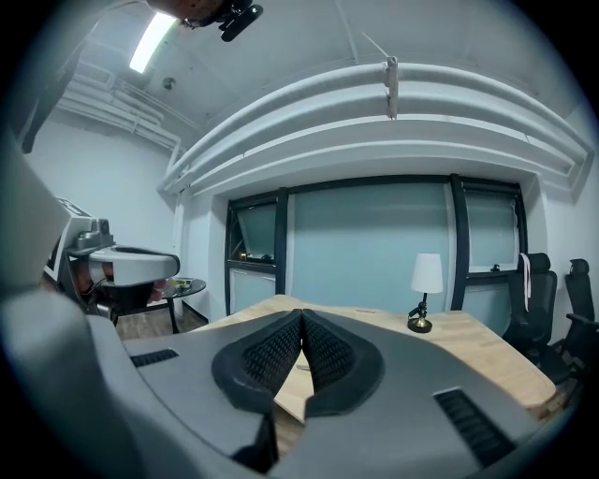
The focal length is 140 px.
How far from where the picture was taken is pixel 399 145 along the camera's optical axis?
76.9 centimetres

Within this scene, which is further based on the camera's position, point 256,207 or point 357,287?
point 256,207

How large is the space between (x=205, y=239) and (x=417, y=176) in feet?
7.917

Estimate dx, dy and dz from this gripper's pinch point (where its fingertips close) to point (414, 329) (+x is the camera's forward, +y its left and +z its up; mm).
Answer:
(393, -548, -373)

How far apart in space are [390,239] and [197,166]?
6.816 feet

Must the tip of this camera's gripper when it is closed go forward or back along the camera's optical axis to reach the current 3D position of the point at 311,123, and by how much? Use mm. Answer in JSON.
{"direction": "forward", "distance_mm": 684}

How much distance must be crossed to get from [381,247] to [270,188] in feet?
4.141

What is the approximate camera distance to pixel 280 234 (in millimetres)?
1445

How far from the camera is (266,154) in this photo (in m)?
1.183

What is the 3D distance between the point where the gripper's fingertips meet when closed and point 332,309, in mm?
861

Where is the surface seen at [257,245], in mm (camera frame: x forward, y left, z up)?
(1873, 588, -66)

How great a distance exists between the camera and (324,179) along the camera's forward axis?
4.057ft

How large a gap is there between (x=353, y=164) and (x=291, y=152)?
555 mm

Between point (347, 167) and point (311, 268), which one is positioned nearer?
point (347, 167)

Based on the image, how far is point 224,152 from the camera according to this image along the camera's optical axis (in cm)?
107.0

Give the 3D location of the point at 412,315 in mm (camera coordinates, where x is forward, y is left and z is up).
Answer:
(541, -548, -370)

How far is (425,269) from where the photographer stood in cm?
50.1

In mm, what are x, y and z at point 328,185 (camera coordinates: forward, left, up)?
(1284, -267, 526)

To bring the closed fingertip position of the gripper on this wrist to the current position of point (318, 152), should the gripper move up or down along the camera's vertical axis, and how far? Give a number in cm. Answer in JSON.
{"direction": "up", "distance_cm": 77.0}

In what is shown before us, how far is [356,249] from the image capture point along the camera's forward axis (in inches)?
47.48

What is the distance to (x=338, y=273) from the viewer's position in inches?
49.76

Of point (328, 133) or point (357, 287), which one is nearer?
point (328, 133)

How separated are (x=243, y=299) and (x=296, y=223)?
1250 millimetres

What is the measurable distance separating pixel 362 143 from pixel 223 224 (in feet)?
6.089

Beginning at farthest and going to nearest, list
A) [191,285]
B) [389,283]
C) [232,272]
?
[232,272]
[191,285]
[389,283]

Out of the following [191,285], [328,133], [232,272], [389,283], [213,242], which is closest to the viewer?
[328,133]

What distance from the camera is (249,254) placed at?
77.95 inches
